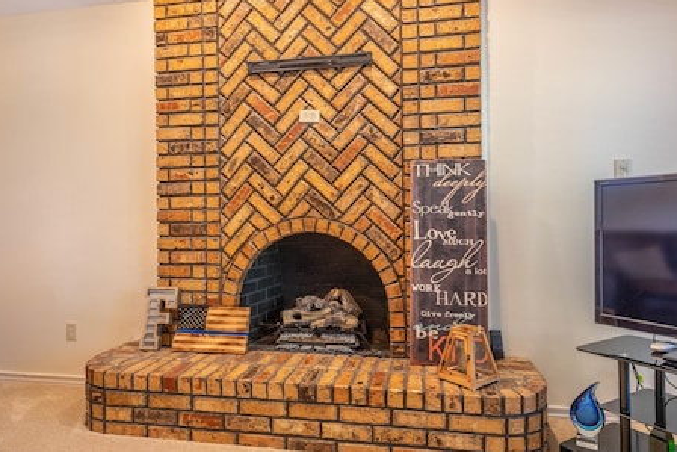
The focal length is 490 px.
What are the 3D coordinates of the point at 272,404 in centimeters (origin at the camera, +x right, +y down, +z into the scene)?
(-31, 84, 232)

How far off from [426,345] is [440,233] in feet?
1.88

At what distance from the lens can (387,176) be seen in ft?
8.95

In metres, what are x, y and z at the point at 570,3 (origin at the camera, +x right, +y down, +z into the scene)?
(1.24, -1.19, 2.64)

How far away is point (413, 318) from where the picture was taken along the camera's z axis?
252 centimetres

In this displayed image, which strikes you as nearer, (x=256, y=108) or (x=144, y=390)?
(x=144, y=390)

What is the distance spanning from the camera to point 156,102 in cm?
302

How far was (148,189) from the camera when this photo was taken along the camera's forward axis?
3.11m

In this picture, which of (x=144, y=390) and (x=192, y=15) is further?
(x=192, y=15)

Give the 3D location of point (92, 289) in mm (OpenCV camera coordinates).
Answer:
(-1614, 417, 3196)

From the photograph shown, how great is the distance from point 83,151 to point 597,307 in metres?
3.13

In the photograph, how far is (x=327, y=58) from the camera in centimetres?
275

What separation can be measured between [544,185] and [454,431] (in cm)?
138

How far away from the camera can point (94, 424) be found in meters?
2.47

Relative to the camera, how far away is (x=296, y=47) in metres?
2.82

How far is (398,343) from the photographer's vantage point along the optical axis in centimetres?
271

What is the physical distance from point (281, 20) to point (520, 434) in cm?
246

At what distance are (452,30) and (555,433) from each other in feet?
6.98

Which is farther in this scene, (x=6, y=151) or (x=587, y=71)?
(x=6, y=151)

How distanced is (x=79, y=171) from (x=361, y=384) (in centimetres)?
232

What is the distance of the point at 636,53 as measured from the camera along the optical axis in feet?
8.46
